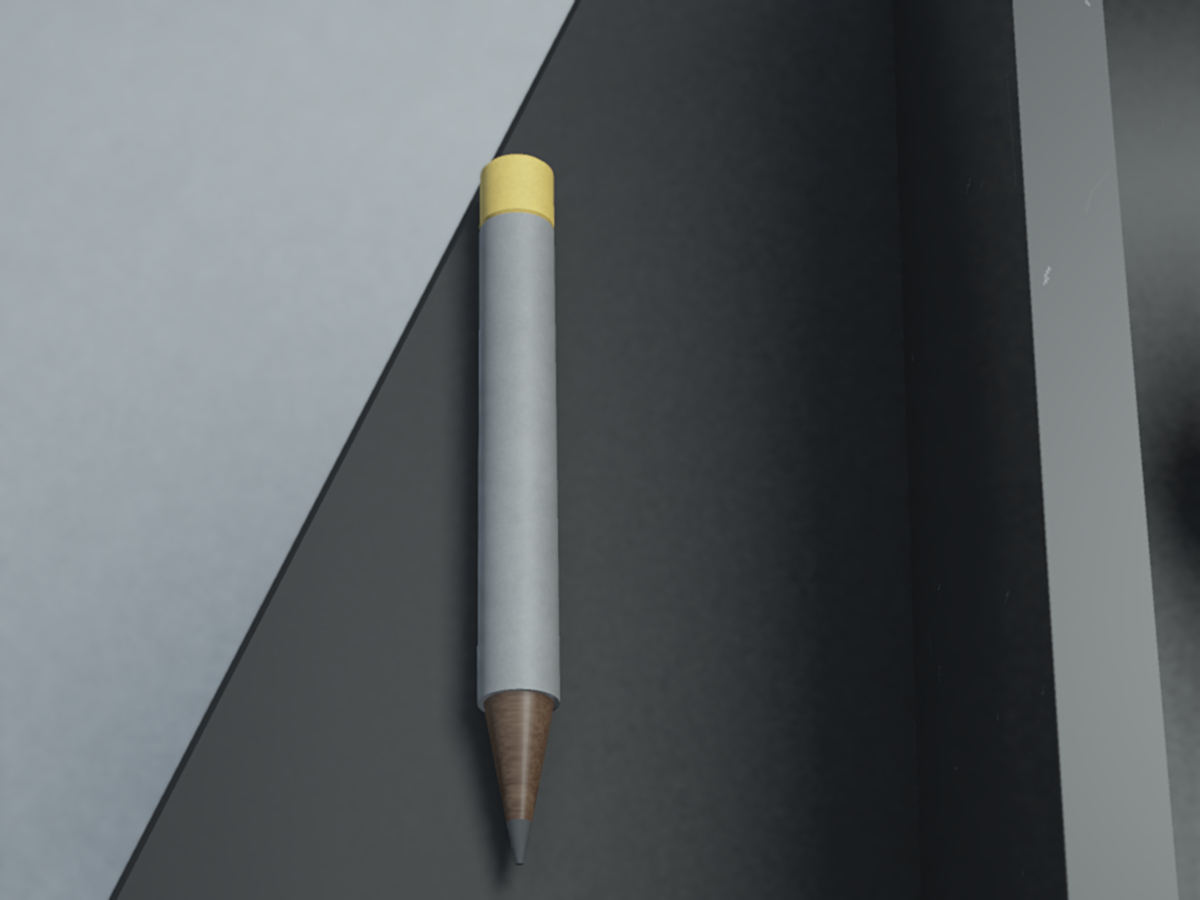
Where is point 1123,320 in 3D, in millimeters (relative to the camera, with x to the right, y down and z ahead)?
(75, -19, 329)

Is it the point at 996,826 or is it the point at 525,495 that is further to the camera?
the point at 525,495

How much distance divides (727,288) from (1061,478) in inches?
6.38

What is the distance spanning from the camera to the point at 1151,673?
305 millimetres

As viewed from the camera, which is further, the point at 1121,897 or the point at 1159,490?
the point at 1159,490

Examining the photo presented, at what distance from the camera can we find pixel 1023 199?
34.0 centimetres

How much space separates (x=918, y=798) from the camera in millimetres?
421

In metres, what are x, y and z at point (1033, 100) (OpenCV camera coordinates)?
(0.065, -0.053, 0.347)

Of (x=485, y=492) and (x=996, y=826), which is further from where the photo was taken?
(x=485, y=492)

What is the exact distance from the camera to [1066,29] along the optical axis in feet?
1.159

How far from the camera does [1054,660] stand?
1.001 ft

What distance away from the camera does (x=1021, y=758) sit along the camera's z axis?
0.325m

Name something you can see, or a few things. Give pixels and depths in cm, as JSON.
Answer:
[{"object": "marker", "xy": [517, 480], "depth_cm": 43.3}]

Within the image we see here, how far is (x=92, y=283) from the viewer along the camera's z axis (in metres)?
1.310

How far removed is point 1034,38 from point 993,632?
9.1 centimetres

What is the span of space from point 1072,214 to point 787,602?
4.89 inches

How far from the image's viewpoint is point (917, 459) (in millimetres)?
439

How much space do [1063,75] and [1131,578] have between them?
0.274ft
